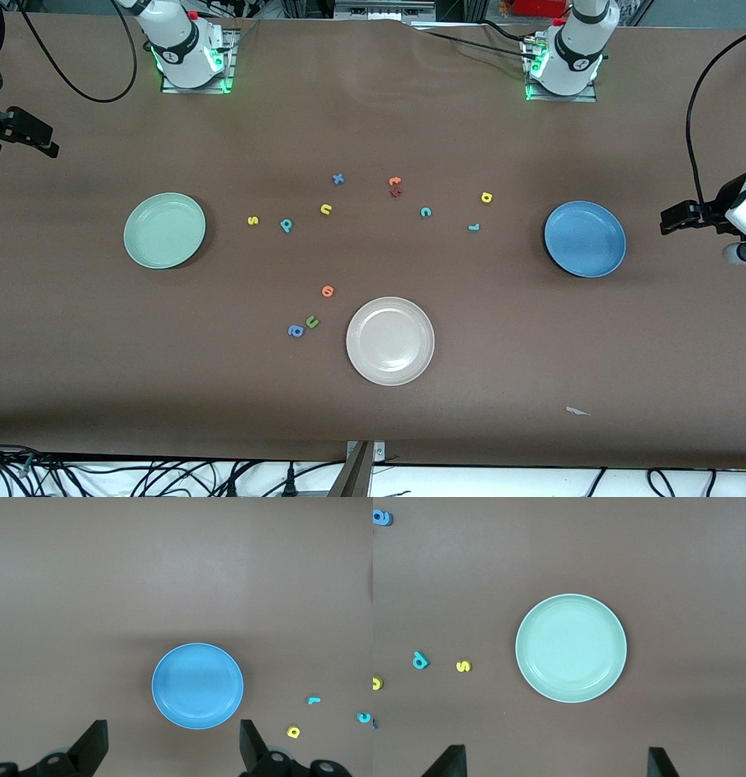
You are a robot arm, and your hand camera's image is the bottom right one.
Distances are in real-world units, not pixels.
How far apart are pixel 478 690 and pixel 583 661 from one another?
0.212 m

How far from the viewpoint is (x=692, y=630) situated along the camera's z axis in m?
0.545

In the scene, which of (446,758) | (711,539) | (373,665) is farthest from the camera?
(373,665)

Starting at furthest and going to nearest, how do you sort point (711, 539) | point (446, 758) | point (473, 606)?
1. point (473, 606)
2. point (711, 539)
3. point (446, 758)

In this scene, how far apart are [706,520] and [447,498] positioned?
1.486ft

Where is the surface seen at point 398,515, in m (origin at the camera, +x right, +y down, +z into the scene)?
(-0.288, -0.217, 0.573)

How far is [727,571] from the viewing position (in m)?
0.523

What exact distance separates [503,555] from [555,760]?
0.406m

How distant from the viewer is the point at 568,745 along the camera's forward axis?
60.4cm

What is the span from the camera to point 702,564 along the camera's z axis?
526 millimetres

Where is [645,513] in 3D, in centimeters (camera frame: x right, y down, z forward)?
(14.9, -21.3, 52.5)

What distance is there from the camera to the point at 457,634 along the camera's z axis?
0.595m

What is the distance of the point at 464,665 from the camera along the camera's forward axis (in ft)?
1.967

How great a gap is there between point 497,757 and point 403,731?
0.198 meters

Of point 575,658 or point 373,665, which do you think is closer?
point 575,658

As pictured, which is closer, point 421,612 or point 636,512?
point 636,512

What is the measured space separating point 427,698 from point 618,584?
0.432m

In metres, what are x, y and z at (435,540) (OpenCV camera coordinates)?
(-0.222, -0.174, 0.572)

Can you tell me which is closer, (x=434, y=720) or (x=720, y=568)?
(x=720, y=568)

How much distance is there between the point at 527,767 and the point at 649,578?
0.438 metres

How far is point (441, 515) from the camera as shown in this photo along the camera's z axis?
564mm

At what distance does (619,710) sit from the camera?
58.1 centimetres

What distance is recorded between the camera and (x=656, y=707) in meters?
0.572
